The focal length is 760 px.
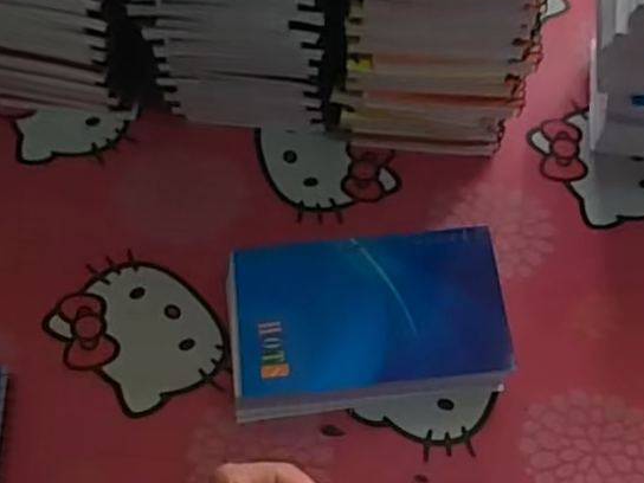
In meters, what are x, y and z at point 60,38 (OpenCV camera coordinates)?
(-0.132, -0.100, 0.419)

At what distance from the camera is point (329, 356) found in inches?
14.07

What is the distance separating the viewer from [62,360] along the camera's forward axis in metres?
0.382

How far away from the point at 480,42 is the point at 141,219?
19.9cm

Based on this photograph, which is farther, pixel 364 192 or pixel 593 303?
pixel 364 192

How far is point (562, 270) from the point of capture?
1.325ft

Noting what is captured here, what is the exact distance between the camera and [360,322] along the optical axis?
367 mm

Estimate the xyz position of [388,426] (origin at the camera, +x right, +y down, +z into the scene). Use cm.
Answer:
(3.3, 9.1, 36.1)

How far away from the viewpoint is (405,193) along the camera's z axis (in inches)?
17.18

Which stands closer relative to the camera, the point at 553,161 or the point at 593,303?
the point at 593,303

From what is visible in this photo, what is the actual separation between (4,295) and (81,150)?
3.86 inches

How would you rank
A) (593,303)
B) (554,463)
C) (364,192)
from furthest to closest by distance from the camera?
(364,192) → (593,303) → (554,463)

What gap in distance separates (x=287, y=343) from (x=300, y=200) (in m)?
0.101

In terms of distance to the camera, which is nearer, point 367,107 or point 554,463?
point 554,463

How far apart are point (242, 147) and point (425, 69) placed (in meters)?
0.114

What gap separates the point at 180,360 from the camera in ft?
1.255

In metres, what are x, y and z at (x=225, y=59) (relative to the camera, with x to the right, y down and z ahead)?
(-0.050, -0.092, 0.426)

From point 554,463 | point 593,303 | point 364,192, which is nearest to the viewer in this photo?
point 554,463

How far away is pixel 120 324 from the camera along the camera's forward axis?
39.4 cm

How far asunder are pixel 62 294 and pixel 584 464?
0.914 feet

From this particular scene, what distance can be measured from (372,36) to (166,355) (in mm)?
188

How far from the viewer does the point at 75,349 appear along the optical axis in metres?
0.386

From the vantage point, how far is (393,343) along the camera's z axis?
36.1cm
